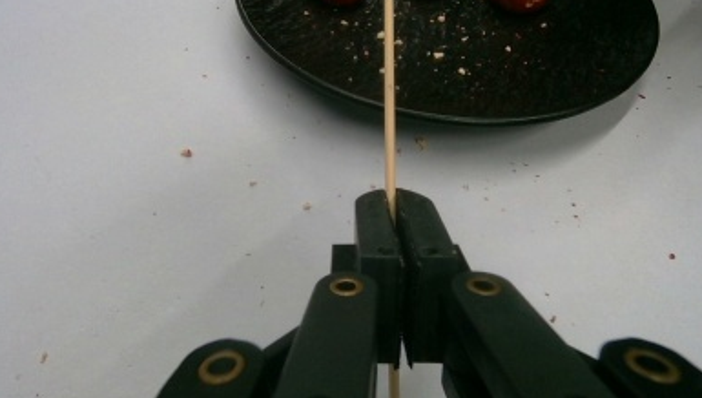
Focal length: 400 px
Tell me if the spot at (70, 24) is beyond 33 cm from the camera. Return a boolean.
False
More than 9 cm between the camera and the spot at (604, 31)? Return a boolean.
True
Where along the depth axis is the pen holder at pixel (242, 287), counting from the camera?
I can't spot any pen holder.
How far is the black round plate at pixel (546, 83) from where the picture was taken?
17.0 cm.
